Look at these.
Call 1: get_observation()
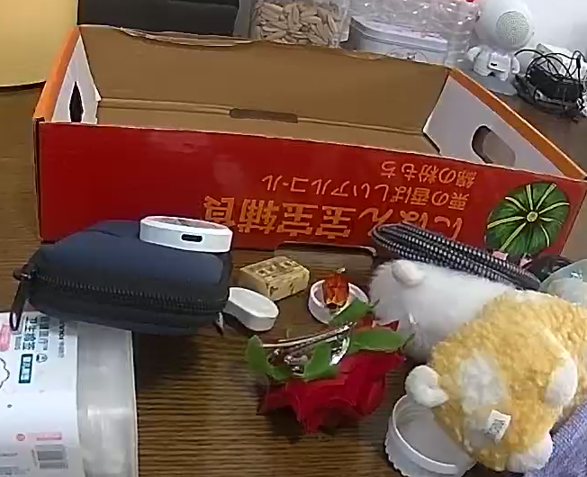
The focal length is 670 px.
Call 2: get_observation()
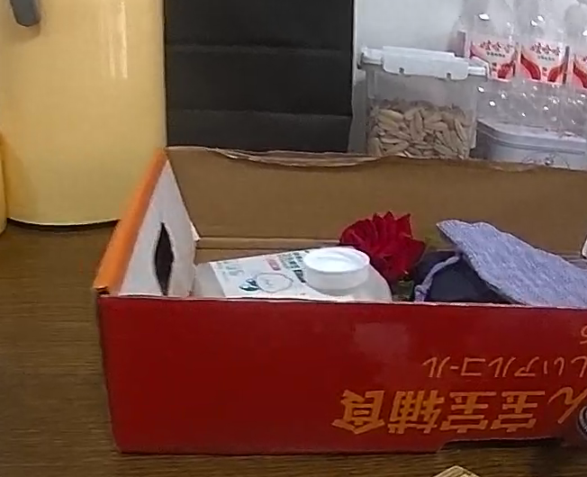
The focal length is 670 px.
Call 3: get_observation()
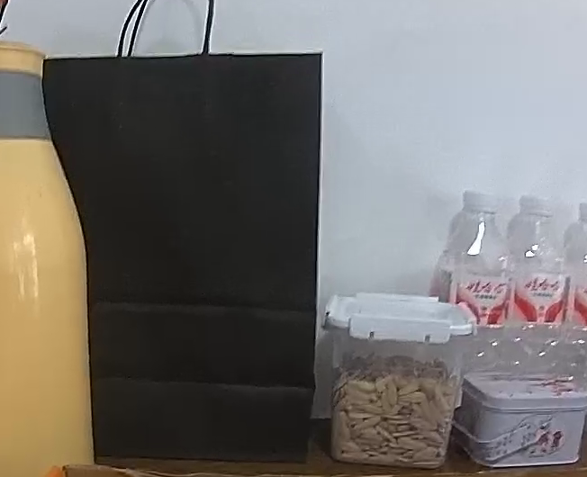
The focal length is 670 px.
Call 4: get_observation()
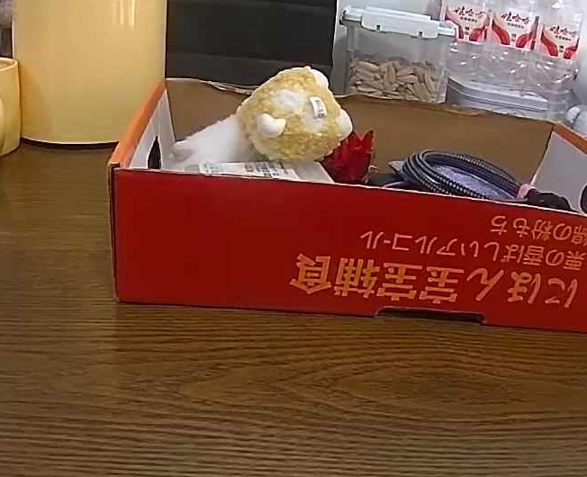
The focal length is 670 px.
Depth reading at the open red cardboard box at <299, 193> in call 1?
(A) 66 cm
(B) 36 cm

(B)

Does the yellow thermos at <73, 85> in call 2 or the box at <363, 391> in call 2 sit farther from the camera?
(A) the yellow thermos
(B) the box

(A)

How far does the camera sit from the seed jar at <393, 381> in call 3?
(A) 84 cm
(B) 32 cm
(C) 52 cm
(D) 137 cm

(C)

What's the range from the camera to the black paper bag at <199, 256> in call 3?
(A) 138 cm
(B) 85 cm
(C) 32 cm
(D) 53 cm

(D)

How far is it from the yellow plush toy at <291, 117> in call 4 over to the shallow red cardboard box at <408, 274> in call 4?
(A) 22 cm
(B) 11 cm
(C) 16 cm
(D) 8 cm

(B)

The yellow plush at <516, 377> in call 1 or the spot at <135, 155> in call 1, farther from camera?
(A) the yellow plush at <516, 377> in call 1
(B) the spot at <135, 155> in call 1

(B)

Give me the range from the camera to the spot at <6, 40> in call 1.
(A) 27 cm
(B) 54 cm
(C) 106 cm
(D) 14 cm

(B)

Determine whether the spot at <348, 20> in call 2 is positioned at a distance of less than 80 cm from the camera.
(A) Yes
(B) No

(A)

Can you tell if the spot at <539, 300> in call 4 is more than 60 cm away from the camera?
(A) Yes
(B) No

(B)

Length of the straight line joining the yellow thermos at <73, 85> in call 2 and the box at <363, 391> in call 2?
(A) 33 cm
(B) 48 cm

(A)

